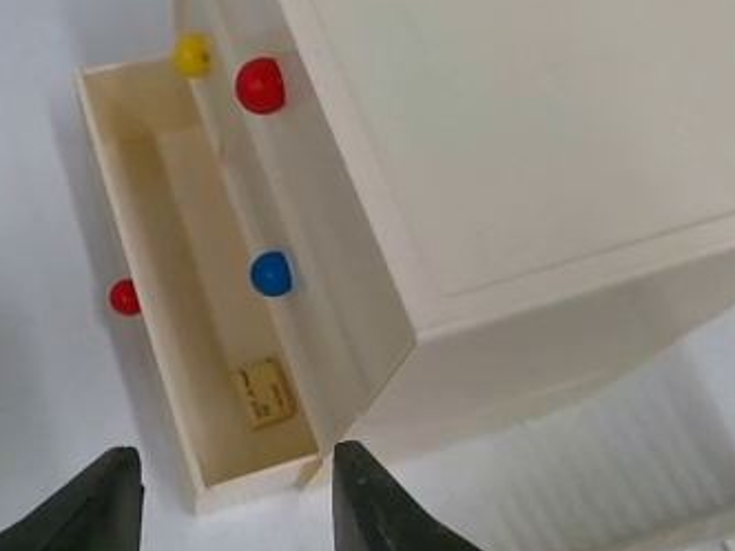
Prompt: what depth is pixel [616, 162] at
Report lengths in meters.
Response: 0.267 m.

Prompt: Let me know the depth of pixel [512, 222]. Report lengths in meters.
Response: 0.252 m from the camera.

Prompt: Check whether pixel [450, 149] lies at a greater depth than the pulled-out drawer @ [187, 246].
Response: no

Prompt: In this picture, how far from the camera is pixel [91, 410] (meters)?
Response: I'd say 0.442 m.

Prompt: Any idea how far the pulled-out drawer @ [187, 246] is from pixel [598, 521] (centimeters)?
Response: Looks like 26.9 cm.

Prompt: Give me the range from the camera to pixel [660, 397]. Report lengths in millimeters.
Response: Pixel [660, 397] sits about 512 mm away.

